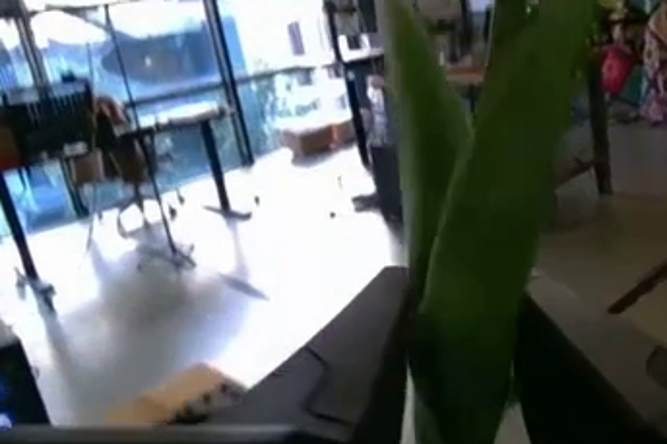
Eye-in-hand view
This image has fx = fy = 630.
in my own camera frame should I move up or down so I'm pointing straight at the leaf at (481, 262)
Going by the hand-eye camera, the hand must shift toward the leaf at (481, 262) up.
